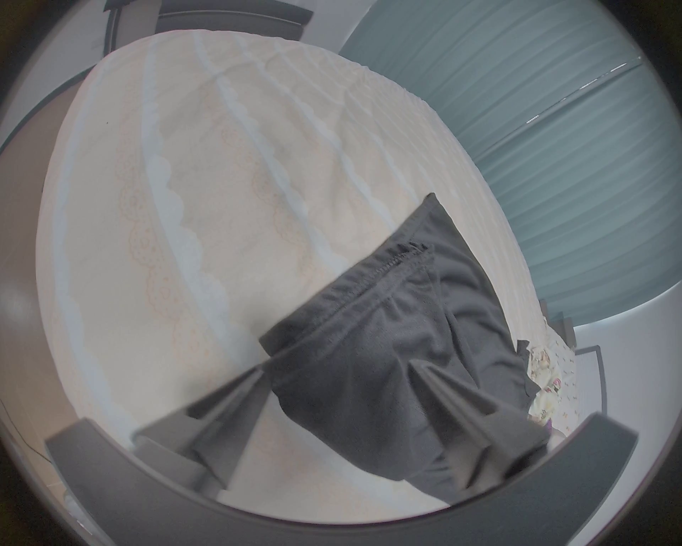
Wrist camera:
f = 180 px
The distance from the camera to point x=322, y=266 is 0.116 m.
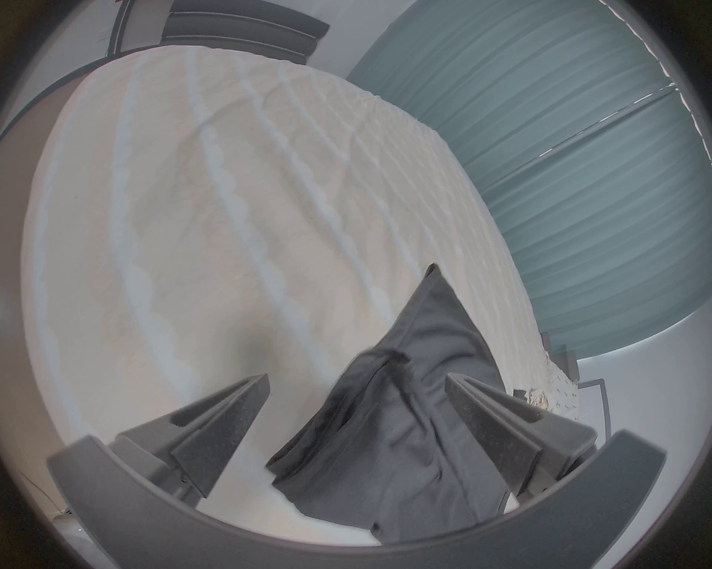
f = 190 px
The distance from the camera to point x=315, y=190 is 0.167 m.
